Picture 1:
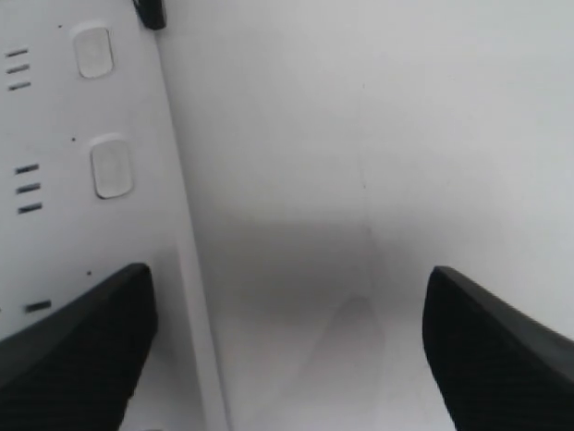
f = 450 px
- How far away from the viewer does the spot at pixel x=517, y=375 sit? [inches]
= 3.1
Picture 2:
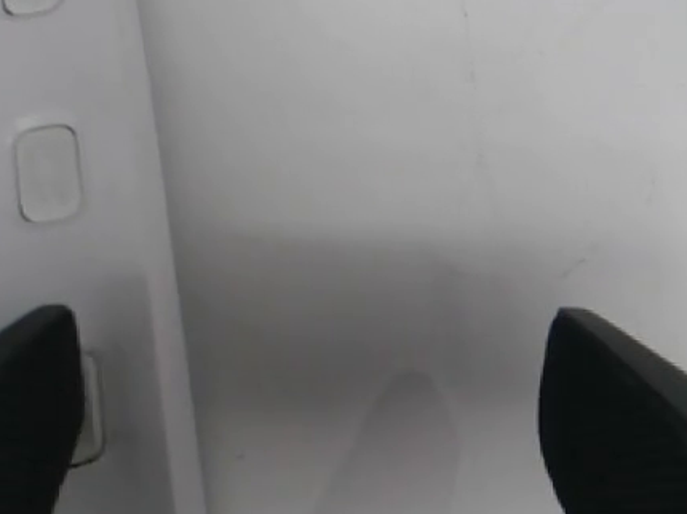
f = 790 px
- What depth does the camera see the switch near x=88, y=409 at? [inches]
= 4.3
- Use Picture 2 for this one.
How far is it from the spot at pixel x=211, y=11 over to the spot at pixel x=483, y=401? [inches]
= 4.1
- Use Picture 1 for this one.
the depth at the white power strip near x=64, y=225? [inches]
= 5.2
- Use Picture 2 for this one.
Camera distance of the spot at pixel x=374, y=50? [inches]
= 6.8
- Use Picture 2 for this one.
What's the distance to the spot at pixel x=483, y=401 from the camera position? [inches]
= 6.4
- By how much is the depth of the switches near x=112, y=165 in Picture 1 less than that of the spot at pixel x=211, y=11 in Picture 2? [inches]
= 1.6
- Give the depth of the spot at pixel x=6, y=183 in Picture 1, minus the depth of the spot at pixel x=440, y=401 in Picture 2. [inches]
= -1.1
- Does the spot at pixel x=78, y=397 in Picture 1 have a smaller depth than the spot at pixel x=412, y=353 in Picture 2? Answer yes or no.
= yes
